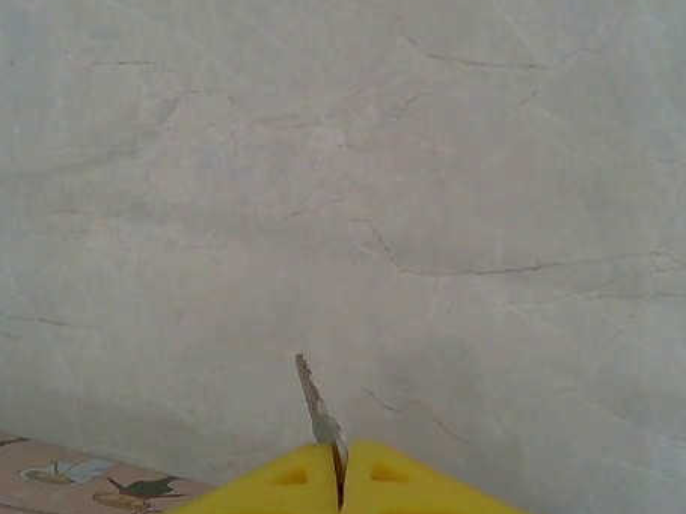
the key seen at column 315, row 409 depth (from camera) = 16.4 centimeters
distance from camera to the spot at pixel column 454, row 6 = 18.7 centimeters
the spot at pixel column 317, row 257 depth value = 17.8 centimeters
